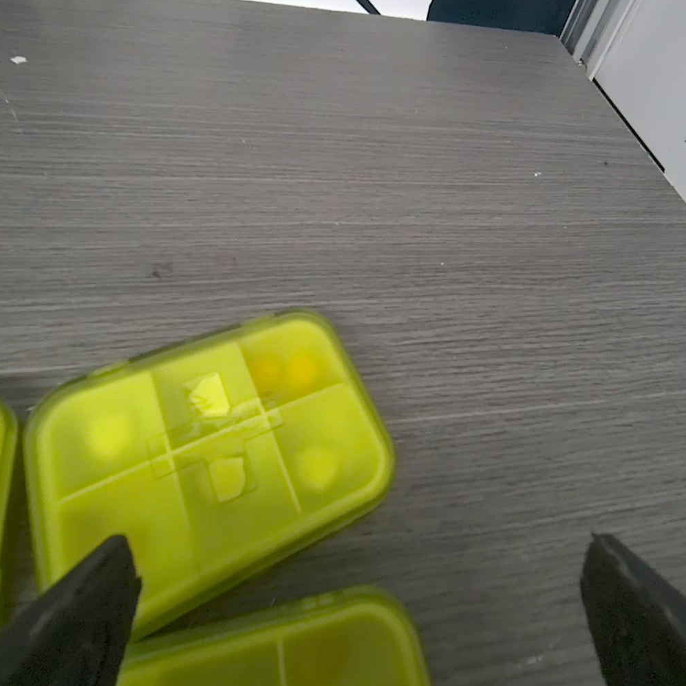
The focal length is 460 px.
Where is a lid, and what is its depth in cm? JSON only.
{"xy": [216, 448], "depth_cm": 13.2}
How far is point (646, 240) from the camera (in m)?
0.264
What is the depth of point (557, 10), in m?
0.434
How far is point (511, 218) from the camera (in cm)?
25.3
